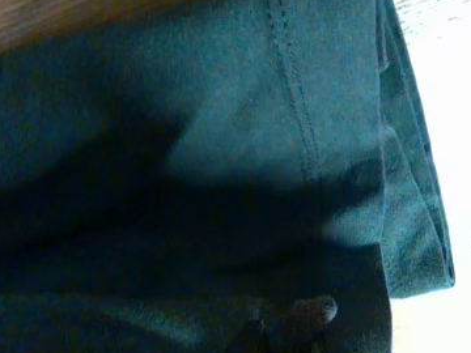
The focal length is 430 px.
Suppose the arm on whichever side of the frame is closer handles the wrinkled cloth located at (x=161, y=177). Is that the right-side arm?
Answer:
No.
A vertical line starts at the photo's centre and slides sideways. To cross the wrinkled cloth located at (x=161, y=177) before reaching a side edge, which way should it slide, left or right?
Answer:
Left.
